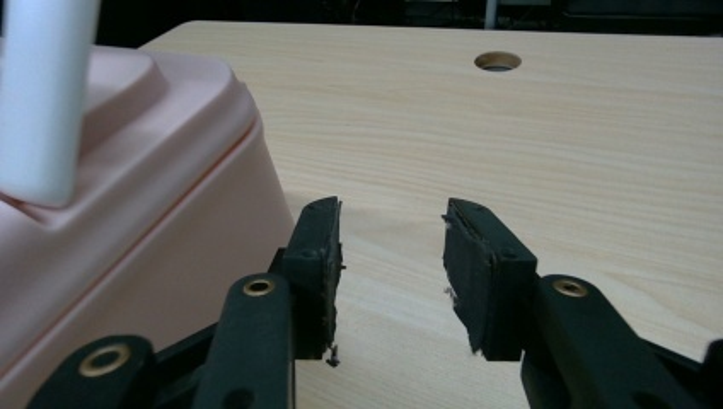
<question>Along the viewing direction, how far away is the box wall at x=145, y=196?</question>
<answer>Approximately 10.7 cm</answer>
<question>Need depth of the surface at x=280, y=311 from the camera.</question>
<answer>Approximately 6.3 cm</answer>
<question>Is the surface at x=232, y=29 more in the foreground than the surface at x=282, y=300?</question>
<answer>No</answer>
